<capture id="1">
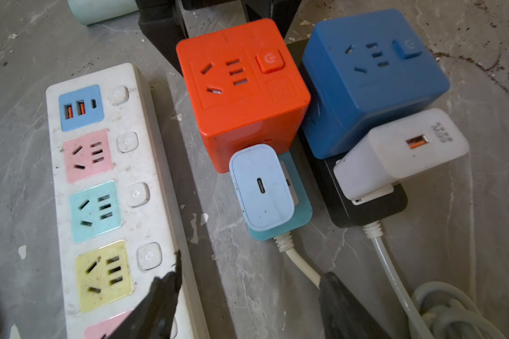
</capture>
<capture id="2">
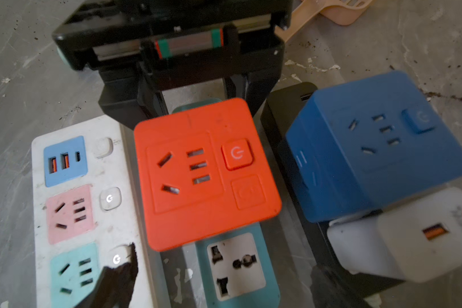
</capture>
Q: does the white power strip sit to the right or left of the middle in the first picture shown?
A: left
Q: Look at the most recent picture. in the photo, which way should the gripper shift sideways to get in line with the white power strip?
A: left
